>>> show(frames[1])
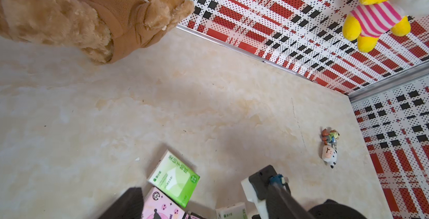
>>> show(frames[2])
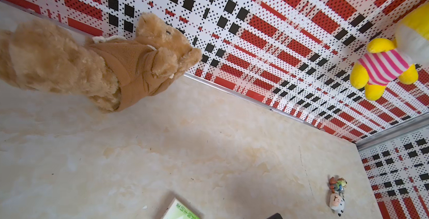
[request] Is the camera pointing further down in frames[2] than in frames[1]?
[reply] no
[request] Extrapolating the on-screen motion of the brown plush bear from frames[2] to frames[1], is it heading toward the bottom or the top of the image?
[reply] the top
